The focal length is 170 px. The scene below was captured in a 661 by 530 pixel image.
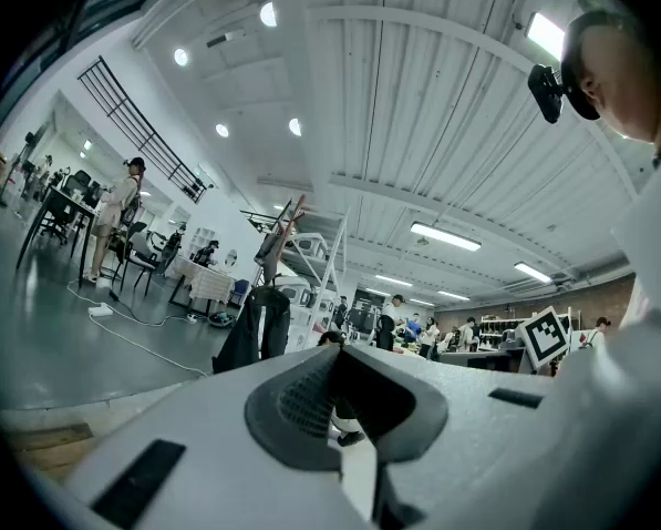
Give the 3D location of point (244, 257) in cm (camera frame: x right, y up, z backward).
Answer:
(-251.8, 20.8, -457.8)

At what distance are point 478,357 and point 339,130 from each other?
2197 mm

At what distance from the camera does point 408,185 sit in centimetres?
204.0

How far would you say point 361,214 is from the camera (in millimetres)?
3034

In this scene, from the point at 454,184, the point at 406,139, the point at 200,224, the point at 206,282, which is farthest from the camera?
the point at 200,224

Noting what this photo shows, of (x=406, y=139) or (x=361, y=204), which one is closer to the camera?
(x=406, y=139)

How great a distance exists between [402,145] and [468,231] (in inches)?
73.59

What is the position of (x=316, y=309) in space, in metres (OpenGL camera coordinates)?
(-0.108, -0.334, -1.216)

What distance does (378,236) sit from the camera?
3.607m

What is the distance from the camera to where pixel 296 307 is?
1289mm

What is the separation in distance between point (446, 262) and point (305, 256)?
12.676 feet

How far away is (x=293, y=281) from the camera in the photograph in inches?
54.15

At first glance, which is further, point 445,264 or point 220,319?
point 445,264

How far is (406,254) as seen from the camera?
3880 mm

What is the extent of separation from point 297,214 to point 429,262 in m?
3.857

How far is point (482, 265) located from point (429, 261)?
52.32 inches

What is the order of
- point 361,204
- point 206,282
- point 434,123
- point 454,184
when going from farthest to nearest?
point 361,204, point 206,282, point 454,184, point 434,123

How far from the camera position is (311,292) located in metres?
1.672

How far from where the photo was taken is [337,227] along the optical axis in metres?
1.623

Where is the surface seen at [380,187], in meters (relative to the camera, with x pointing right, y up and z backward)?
(0.690, 1.078, -2.147)

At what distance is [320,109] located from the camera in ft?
4.409

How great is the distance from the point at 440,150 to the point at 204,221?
20.712 feet
